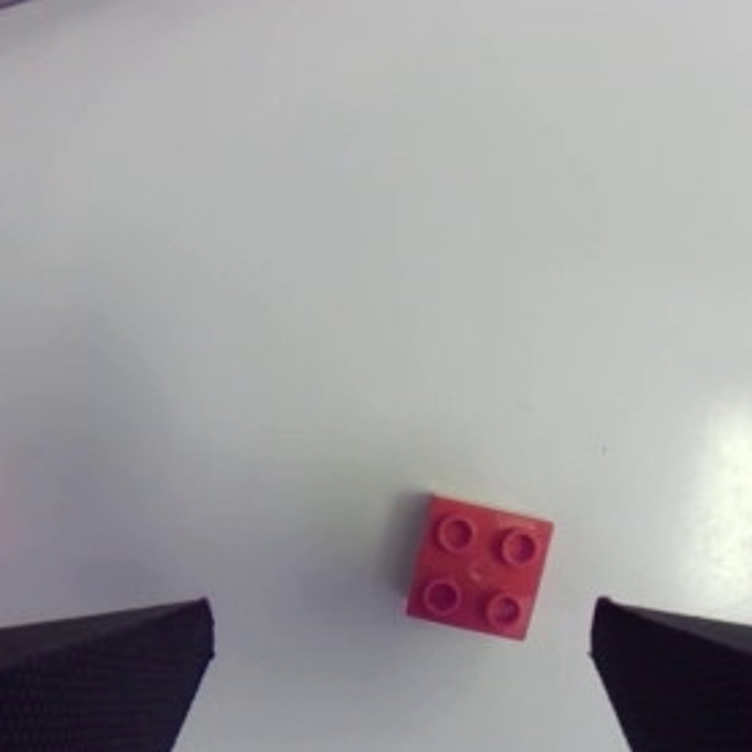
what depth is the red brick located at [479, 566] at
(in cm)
15.3 centimeters
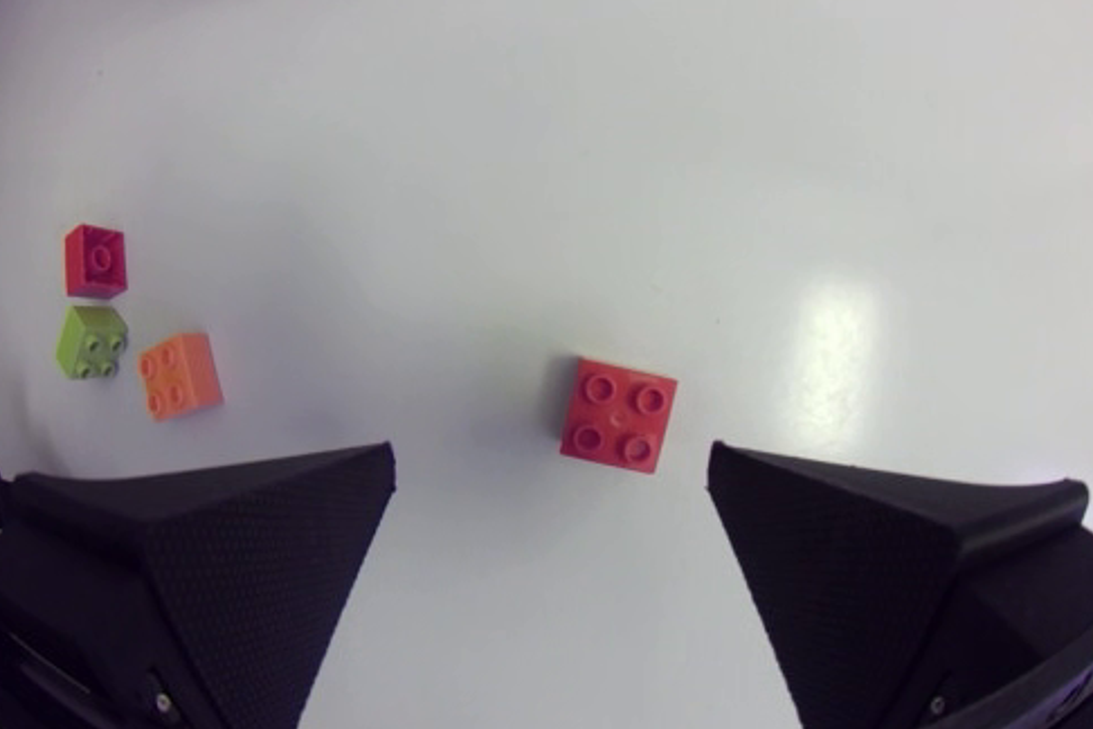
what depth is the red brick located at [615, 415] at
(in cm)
15.9 centimeters
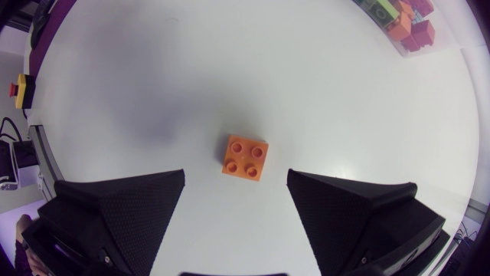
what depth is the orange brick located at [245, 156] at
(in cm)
13.5 centimeters
